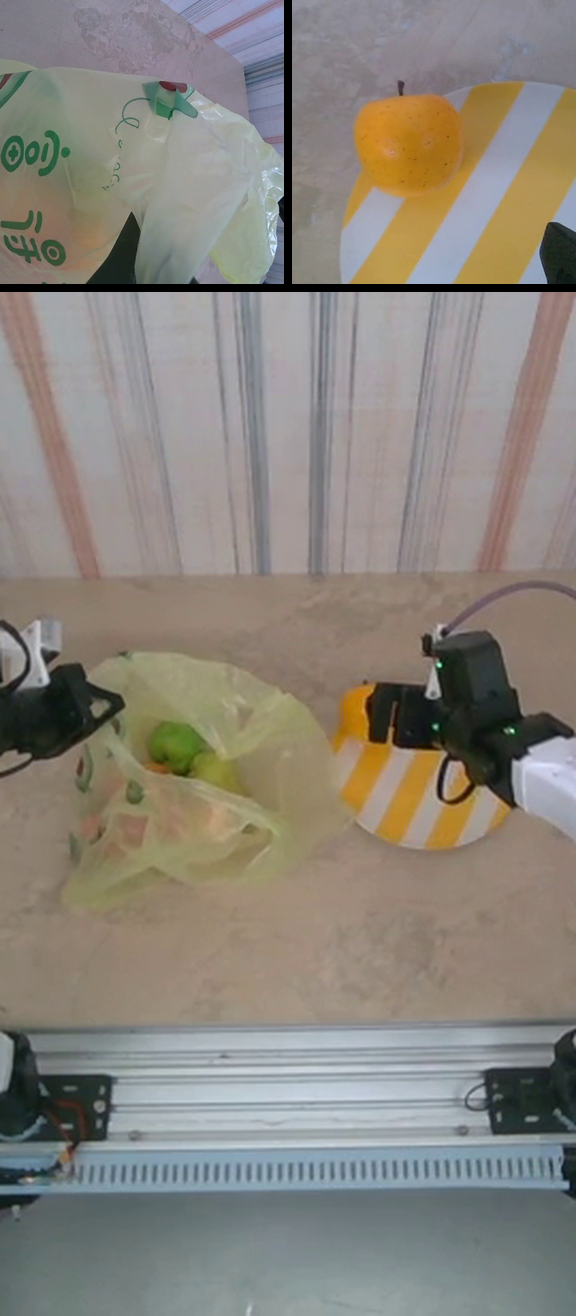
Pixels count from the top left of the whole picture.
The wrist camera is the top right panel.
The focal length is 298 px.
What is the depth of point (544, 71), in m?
0.251
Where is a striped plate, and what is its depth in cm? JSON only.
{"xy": [517, 206], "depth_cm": 21.6}
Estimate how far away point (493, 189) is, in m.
0.225
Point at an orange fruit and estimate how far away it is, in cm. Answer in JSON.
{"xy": [408, 142], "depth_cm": 18.0}
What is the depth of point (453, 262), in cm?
21.5
